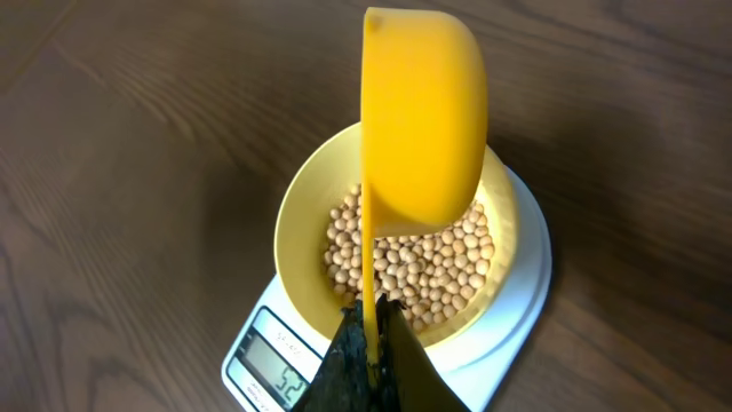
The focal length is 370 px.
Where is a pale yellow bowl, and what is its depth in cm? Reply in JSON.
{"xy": [328, 175], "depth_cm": 21.3}
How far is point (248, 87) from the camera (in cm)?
38.5
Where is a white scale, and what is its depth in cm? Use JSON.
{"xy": [278, 350], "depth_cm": 24.1}
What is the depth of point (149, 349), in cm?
30.7
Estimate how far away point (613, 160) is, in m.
0.226
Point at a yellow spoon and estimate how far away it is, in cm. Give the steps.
Position in the image: (423, 80)
Endpoints: (361, 149), (483, 149)
Size in pixels = 483 − 361 = 122 px
True size ≈ 3.2 cm
Distance = focal length × true size / size in pixels = 370 × 3.2 / 122 = 9.7 cm
